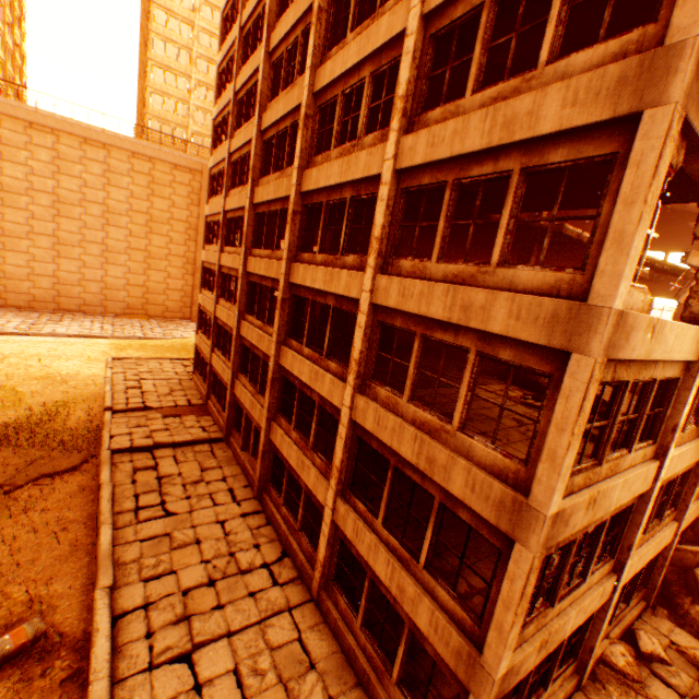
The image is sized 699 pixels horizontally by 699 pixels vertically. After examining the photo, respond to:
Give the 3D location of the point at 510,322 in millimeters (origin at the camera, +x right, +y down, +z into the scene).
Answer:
(2542, -422, 5516)

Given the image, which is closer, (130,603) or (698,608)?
(130,603)

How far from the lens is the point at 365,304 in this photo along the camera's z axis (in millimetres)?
8562

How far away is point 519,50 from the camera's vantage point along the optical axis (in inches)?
322

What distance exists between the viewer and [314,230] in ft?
41.1

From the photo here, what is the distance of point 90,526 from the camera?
11.9 metres

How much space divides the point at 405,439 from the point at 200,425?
15373 millimetres

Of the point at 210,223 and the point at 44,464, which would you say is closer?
the point at 44,464

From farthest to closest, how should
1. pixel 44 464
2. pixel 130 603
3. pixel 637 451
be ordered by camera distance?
pixel 44 464 > pixel 130 603 > pixel 637 451

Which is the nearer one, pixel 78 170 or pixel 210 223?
pixel 210 223

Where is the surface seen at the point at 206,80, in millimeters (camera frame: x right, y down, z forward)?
(-18759, -35434, 46000)

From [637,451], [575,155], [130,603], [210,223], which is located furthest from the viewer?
[210,223]

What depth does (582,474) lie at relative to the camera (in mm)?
5715

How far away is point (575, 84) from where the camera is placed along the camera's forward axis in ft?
15.8

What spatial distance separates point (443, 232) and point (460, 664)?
25.9ft

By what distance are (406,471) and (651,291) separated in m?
26.0

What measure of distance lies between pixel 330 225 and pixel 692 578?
65.6ft

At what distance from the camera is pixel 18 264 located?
34031mm

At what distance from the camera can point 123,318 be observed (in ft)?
128

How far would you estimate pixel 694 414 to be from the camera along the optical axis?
970 centimetres

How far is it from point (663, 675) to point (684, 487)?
17.0ft

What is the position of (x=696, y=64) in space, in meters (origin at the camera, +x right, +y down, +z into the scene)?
(3.94, -3.23, 3.97)

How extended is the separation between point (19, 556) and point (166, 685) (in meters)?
6.37
